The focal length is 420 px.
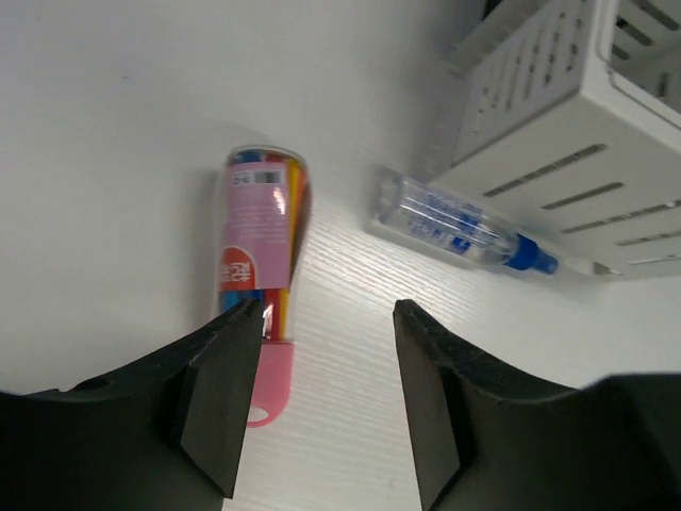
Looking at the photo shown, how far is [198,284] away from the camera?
22.0cm

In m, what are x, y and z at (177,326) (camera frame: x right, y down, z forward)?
(-0.086, 0.033, 0.214)

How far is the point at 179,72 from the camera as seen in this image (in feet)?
0.763

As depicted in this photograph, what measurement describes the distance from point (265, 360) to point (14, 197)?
0.144 metres

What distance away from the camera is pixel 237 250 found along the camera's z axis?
0.626ft

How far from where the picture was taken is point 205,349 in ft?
0.313

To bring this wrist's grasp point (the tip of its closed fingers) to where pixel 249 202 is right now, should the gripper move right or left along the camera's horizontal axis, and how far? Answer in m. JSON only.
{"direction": "left", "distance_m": 0.037}

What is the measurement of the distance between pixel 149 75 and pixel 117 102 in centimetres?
2.4

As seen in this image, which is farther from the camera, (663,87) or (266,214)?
(663,87)

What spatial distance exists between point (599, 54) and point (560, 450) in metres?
0.171

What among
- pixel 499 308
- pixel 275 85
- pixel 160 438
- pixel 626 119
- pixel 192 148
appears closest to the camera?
pixel 160 438

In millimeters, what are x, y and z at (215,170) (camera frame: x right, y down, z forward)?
(-72, -51, 232)

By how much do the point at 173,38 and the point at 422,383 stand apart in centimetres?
23.5

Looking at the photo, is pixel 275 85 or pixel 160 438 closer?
pixel 160 438

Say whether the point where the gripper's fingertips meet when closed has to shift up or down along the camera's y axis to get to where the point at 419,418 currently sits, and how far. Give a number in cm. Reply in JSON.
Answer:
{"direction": "down", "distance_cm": 2.5}

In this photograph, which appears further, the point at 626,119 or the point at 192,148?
the point at 192,148

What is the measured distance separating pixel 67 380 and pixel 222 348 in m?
0.138

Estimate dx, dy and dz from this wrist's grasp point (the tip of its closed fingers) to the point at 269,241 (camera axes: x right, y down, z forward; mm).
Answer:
(-28, -26, 43)

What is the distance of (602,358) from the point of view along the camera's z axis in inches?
12.25

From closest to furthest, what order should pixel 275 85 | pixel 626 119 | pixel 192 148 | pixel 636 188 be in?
pixel 626 119
pixel 636 188
pixel 192 148
pixel 275 85

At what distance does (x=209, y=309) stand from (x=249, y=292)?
0.043m

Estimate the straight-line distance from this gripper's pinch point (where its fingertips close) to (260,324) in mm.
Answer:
25

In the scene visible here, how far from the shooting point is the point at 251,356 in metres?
0.135

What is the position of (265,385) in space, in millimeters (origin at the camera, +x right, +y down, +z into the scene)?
(-36, 57, 190)

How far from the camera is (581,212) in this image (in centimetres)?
23.6

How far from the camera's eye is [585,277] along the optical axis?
31.7cm

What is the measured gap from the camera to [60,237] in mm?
201
